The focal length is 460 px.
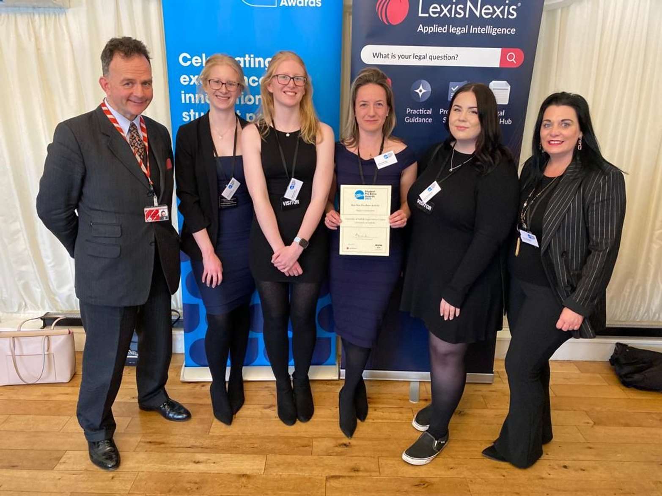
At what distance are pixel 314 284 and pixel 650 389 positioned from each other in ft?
7.57

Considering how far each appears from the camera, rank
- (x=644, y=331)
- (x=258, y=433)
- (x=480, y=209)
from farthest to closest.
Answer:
(x=644, y=331) → (x=258, y=433) → (x=480, y=209)

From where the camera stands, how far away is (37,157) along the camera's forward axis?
294 centimetres

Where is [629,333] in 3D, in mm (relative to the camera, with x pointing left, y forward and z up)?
(-2100, 3234, -603)

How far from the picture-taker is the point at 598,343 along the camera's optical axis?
3207mm

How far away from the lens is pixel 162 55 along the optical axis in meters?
2.77

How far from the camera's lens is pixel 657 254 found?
307cm

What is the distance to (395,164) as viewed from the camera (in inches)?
84.7

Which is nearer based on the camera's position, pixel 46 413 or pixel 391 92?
pixel 391 92

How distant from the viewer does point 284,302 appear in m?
2.38

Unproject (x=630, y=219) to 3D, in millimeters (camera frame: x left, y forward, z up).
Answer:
(-1965, 3018, 185)

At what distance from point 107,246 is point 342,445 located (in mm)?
1507

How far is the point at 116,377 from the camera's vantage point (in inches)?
86.7

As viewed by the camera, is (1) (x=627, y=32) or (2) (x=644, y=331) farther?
(2) (x=644, y=331)

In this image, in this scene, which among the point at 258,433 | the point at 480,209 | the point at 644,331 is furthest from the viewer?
the point at 644,331

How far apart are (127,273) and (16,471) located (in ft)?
3.69

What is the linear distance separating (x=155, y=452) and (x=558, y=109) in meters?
2.44

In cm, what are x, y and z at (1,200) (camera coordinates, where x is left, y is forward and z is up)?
(215, 300, 31)

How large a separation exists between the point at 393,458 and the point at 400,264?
97cm

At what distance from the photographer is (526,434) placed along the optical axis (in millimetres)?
2172

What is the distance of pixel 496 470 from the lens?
223 cm

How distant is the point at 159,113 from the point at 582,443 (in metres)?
3.08

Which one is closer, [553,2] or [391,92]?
[391,92]
